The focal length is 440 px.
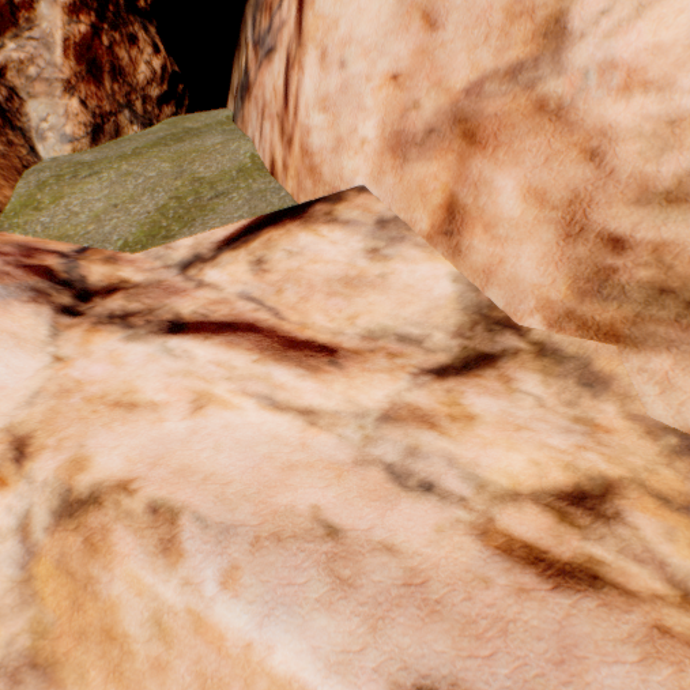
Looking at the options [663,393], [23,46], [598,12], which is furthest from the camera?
[23,46]

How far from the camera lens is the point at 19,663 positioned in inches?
85.8

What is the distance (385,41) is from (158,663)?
583 cm

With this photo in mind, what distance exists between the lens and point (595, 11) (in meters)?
3.30

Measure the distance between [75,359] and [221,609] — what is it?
2486 millimetres

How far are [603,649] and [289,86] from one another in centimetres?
759

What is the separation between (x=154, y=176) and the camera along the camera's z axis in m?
8.38

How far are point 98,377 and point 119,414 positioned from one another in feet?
1.67

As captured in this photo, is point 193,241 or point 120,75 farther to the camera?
point 120,75

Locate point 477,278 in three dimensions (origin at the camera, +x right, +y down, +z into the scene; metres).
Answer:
(1.21, -0.60, 4.11)

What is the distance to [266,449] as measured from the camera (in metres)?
2.79

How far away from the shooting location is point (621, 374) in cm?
312

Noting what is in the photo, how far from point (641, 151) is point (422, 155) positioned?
6.72 ft

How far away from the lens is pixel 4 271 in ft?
13.5

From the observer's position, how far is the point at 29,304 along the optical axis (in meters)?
3.95

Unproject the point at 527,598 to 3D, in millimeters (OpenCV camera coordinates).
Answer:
(821, 1147, 1900)

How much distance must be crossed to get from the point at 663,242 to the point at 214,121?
11441mm

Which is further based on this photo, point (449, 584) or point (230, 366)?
point (230, 366)

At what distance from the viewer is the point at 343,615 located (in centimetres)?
200

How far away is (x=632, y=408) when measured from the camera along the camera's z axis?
306 centimetres

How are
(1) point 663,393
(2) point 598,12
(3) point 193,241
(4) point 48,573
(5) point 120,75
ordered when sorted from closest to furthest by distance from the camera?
1. (4) point 48,573
2. (1) point 663,393
3. (2) point 598,12
4. (3) point 193,241
5. (5) point 120,75

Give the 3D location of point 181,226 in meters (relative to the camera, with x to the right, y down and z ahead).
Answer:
(-2.55, -1.81, 6.87)

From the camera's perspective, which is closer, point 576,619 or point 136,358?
point 576,619
